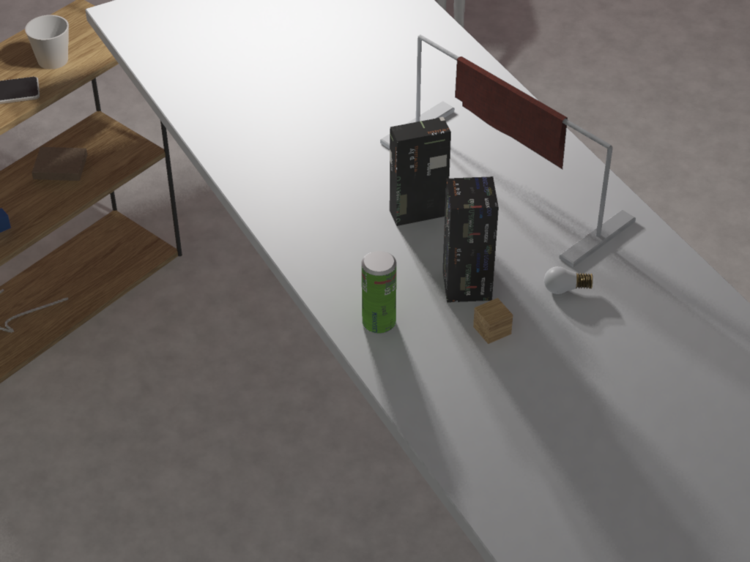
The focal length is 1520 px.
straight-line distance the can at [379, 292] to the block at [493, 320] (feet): 0.6
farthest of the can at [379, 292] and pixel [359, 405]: pixel [359, 405]
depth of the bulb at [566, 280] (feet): 7.8
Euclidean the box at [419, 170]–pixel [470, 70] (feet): 0.7
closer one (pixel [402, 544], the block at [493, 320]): block at [493, 320]
